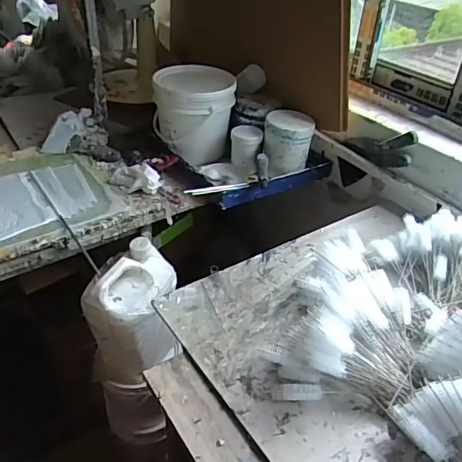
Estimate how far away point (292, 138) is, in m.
1.067
